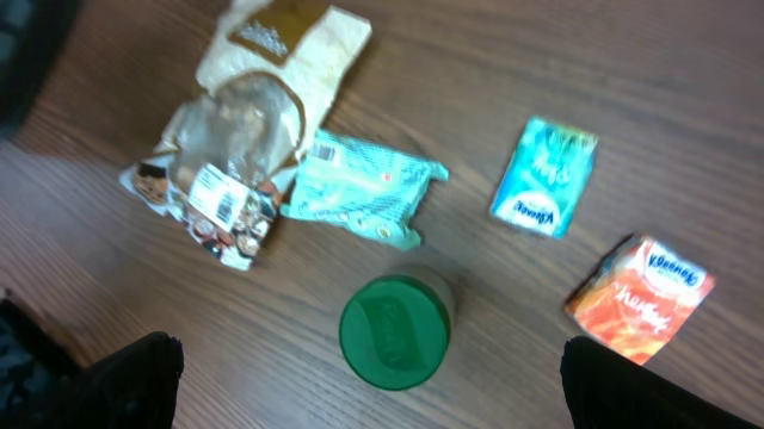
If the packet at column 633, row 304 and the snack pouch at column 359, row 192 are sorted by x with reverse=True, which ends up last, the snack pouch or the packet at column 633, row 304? The snack pouch
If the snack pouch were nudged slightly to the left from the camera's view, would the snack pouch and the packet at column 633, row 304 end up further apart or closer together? Further apart
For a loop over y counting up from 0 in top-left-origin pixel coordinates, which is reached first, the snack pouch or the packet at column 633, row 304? The snack pouch
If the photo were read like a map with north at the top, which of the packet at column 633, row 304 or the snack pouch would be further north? The snack pouch
